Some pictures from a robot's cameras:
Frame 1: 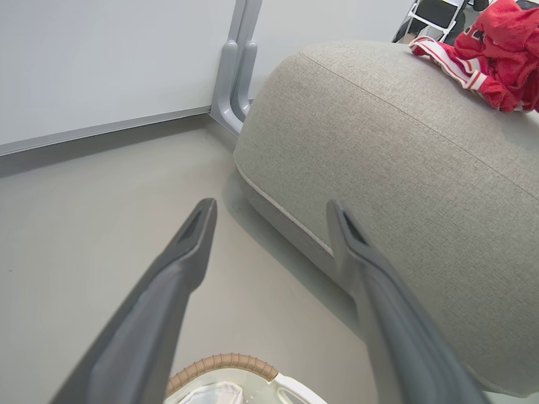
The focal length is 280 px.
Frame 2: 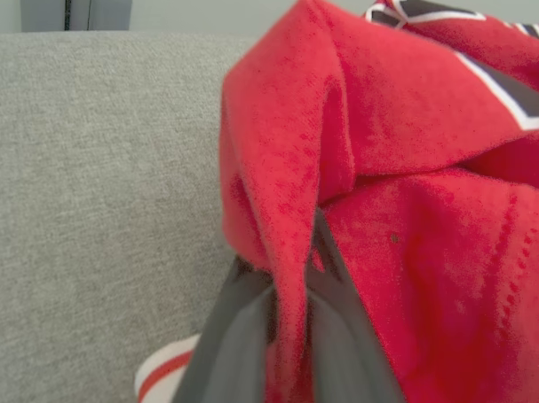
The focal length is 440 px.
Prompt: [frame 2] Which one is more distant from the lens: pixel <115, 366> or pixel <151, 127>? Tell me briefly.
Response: Pixel <151, 127> is further away.

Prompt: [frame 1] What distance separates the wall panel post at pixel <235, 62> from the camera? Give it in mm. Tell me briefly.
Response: 615 mm or so.

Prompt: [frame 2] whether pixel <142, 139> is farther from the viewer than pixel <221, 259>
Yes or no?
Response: yes

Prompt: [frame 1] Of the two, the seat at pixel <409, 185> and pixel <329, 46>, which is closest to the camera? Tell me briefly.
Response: The seat at pixel <409, 185> is closer.

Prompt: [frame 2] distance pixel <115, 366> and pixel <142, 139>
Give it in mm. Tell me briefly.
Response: My estimate is 95 mm.

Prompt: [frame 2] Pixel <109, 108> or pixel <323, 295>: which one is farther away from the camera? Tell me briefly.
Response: Pixel <109, 108>, I'd say.

